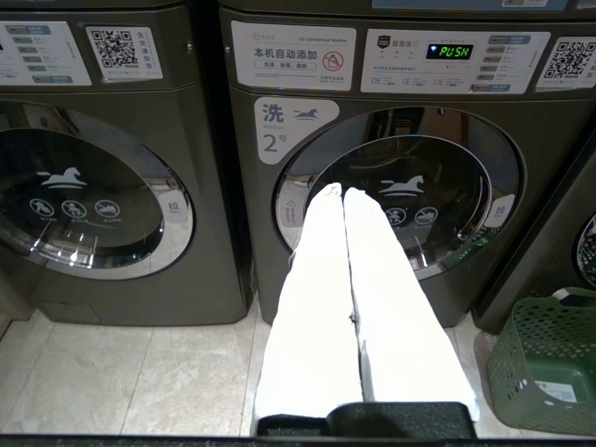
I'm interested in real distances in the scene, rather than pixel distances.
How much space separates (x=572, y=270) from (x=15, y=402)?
5.260ft

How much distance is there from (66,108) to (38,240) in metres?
0.448

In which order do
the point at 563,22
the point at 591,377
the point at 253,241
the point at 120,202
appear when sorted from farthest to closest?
the point at 591,377
the point at 253,241
the point at 120,202
the point at 563,22

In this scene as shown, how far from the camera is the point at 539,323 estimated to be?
3.755 feet

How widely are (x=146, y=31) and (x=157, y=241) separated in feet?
1.724

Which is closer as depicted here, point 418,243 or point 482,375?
point 418,243

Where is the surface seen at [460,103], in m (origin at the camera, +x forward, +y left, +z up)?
(0.706, -0.281, 0.207)

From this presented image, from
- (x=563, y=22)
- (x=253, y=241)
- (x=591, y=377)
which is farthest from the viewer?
(x=591, y=377)

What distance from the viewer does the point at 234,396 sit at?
1213 millimetres

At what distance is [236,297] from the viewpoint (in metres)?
1.261

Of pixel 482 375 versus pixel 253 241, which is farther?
pixel 482 375

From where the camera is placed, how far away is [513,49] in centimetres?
63.3

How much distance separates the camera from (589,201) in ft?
2.859

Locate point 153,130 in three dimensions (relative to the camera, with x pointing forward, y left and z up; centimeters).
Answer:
(78.4, 27.4, 17.5)

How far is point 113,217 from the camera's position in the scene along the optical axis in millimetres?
974

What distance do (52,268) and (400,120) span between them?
0.953 m

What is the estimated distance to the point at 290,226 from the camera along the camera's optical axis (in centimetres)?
95.8

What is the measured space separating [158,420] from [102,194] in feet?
2.229

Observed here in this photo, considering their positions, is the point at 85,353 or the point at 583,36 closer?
the point at 583,36

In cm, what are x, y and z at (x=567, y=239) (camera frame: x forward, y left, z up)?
(96.7, -64.6, -4.0)

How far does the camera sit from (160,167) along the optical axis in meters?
0.853

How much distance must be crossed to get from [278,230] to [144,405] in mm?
692

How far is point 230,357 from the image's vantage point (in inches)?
51.03
